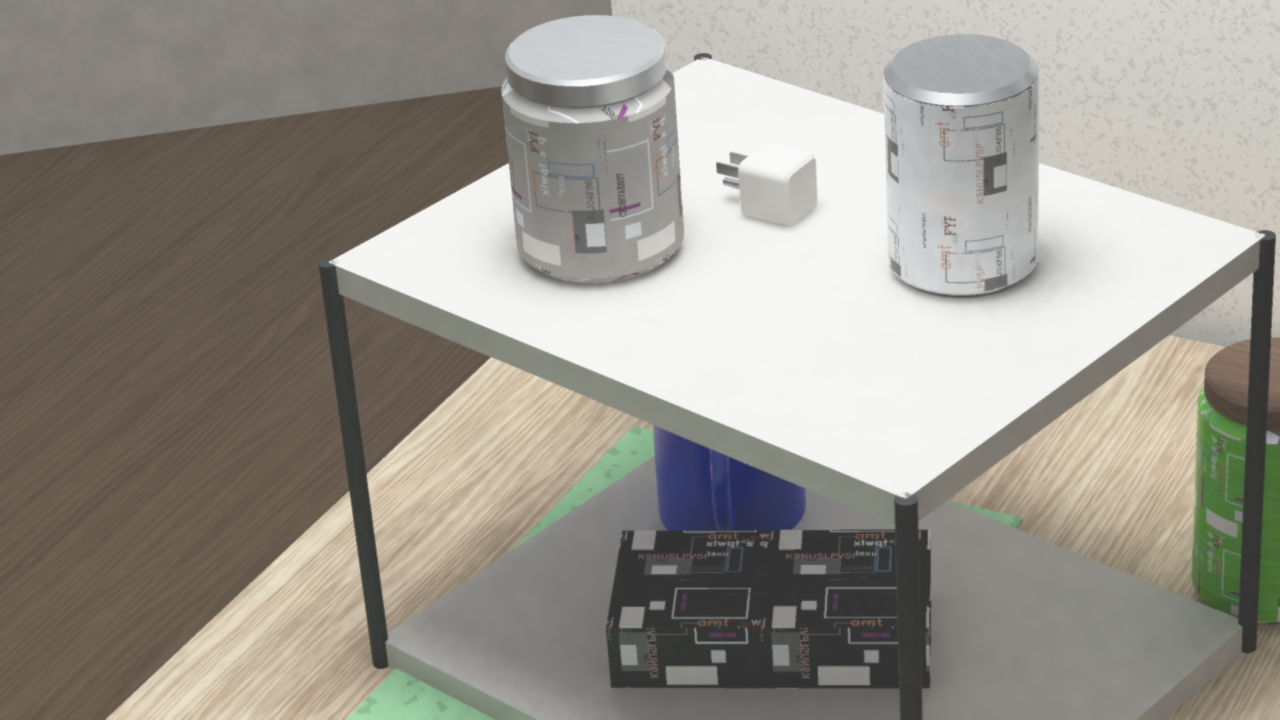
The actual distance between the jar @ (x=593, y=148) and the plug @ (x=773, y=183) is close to 0.4 ft.
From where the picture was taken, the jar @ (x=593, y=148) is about 4.8 ft away.
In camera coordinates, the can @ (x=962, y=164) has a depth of 4.7 ft.
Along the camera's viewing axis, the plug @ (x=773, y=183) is 5.1 ft out.
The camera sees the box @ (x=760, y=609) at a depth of 5.3 ft.
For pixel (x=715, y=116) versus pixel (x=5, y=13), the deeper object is pixel (x=5, y=13).
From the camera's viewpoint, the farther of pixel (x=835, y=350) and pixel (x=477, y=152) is pixel (x=477, y=152).
